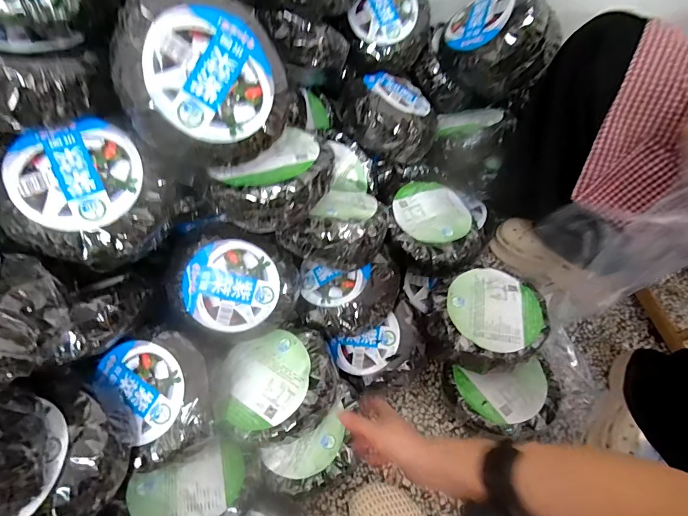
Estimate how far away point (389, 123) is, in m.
0.69
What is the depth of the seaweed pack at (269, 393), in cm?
61.4
